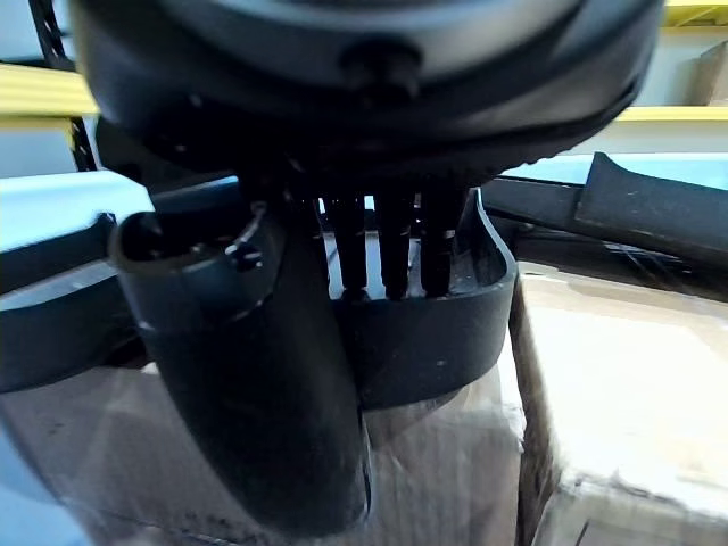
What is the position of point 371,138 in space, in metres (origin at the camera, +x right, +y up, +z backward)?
(0.002, 0.029, -0.068)

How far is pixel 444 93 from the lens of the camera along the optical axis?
62 millimetres

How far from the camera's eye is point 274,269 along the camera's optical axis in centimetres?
7.4

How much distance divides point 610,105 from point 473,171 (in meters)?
0.032

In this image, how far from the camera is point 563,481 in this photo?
85 millimetres

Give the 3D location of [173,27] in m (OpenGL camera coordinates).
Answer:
(-0.029, 0.039, -0.053)

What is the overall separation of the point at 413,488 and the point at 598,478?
58 millimetres

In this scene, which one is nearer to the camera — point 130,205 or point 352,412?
point 352,412

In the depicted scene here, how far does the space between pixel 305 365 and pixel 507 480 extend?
0.247ft

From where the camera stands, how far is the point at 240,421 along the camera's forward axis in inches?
3.39

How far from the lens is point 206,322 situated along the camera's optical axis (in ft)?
0.229

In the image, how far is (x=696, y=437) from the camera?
96mm

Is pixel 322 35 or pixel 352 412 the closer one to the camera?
pixel 322 35

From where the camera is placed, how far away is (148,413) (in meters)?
0.149

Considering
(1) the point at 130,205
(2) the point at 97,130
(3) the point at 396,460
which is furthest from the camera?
(1) the point at 130,205

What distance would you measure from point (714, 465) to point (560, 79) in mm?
104

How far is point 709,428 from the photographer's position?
0.099 meters

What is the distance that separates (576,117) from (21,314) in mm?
180

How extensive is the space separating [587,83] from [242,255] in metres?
0.074

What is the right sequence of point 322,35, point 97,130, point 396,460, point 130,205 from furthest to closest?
point 130,205
point 396,460
point 97,130
point 322,35

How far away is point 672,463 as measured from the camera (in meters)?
0.087

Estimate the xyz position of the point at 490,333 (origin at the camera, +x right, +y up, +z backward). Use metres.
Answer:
(0.041, -0.016, -0.108)

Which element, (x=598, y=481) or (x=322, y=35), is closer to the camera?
(x=322, y=35)
